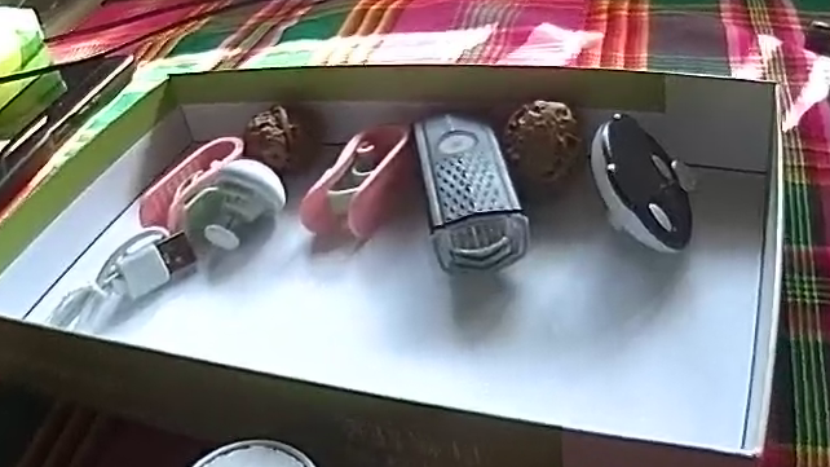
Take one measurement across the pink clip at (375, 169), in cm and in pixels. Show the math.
Real span ≈ 4.8 cm
Endpoints: (320, 237), (408, 130)
Apparent span = √((408 - 320)² + (237 - 130)²) = 139 px
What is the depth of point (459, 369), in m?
0.21
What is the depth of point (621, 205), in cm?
21.1
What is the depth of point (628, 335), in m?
0.21
